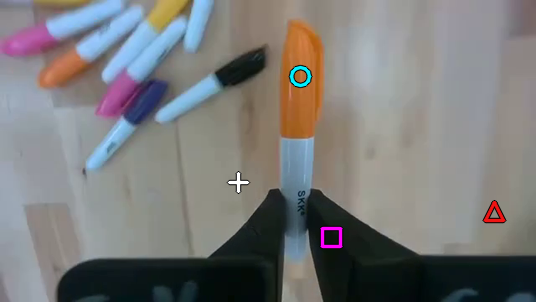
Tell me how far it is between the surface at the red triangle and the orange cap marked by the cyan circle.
208mm
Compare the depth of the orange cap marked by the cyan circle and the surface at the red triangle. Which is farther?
the surface at the red triangle
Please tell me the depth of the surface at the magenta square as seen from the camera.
73mm
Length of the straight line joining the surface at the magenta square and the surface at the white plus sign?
136mm
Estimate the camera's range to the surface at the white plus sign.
203mm
